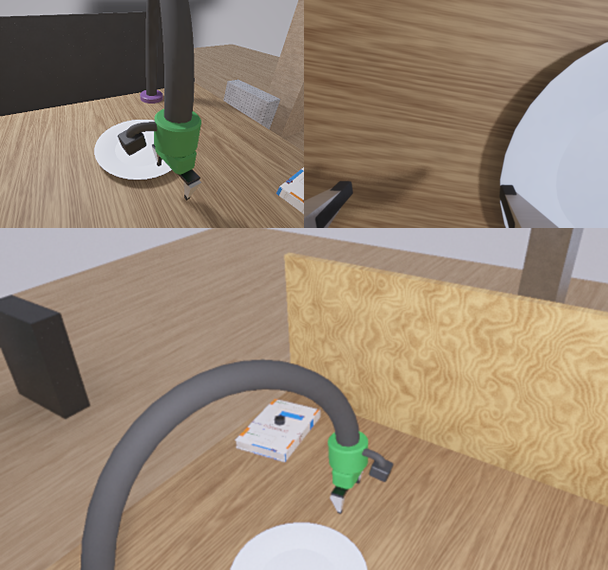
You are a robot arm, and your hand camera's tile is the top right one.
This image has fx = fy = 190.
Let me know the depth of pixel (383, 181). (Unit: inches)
About 6.7 inches.
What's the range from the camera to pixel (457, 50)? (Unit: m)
About 0.145 meters.
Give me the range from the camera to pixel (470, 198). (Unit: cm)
About 17.1 centimeters.
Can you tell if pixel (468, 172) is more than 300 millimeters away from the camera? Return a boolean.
False
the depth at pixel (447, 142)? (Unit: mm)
About 160 millimeters.
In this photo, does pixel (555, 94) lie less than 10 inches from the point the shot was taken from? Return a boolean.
True
